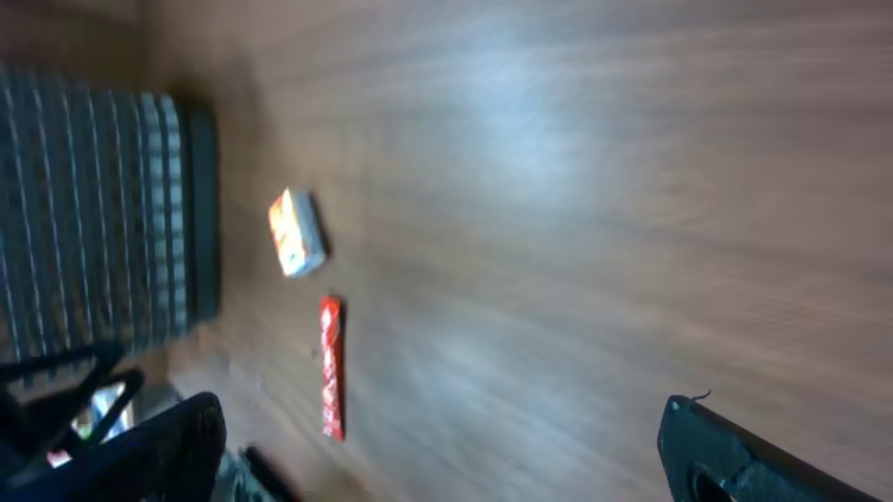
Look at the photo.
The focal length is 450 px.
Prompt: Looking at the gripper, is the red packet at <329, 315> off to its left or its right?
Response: left

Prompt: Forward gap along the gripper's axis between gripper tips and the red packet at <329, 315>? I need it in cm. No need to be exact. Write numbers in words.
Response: thirty centimetres

